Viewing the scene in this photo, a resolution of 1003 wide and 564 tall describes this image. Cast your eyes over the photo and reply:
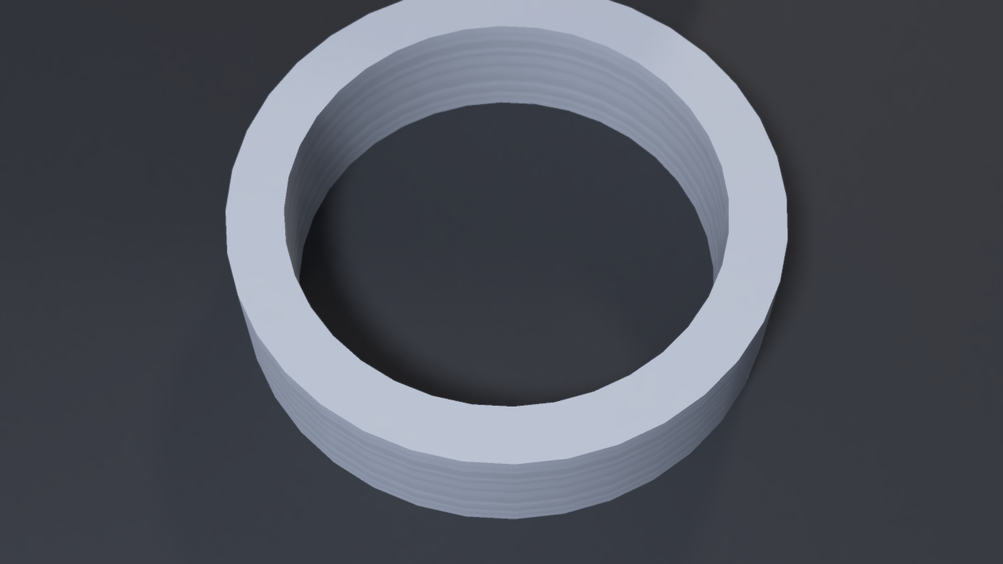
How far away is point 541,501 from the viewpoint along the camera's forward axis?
0.275m

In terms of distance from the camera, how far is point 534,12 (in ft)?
0.994

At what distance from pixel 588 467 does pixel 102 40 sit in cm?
13.7

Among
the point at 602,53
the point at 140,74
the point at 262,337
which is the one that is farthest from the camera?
the point at 140,74

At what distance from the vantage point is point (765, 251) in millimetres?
279

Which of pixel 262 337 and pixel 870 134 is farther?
pixel 870 134

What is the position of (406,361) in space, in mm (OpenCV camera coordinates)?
(-17, 14, 296)

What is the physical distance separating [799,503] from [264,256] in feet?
0.328

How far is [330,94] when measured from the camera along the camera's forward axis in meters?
0.294

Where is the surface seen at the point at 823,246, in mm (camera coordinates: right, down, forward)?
(60, -7, 307)

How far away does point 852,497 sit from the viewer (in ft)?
0.928

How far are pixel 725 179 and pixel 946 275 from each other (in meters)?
0.049

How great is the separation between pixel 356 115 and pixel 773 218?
7.9 centimetres

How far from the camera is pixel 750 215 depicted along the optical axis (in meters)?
0.282

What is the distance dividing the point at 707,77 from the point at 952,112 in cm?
5.7

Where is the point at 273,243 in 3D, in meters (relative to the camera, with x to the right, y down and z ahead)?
(-0.038, -0.007, 0.280)

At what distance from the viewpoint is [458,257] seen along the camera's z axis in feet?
1.004

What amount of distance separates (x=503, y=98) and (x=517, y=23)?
0.023 meters

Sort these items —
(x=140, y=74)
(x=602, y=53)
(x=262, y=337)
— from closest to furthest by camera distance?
(x=262, y=337), (x=602, y=53), (x=140, y=74)

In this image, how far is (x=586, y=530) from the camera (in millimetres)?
280

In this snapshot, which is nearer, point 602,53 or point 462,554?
point 462,554

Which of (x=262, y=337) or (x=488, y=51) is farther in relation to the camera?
(x=488, y=51)

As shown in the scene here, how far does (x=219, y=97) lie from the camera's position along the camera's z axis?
32.3 cm
